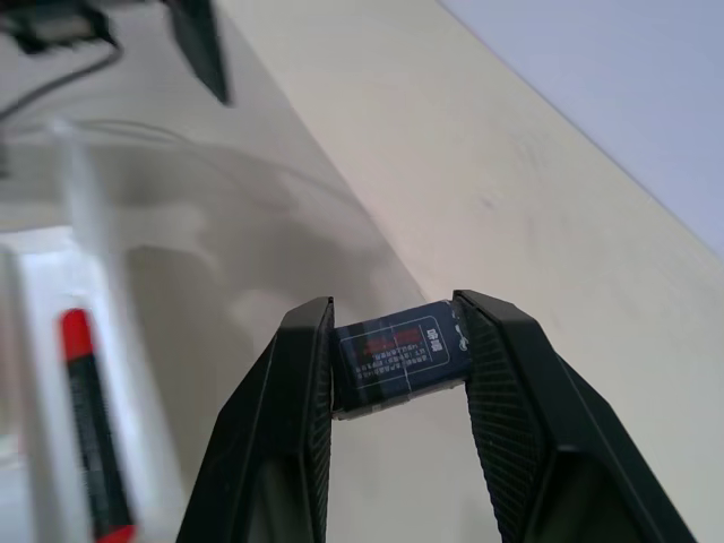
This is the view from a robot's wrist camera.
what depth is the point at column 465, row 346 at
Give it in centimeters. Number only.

9.2

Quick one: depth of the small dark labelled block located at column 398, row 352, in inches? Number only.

3.6

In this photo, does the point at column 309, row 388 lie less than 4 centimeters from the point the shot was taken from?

no

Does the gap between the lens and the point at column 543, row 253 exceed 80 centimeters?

no

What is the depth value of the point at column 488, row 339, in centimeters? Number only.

8.0

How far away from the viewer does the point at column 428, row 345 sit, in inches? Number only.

3.6

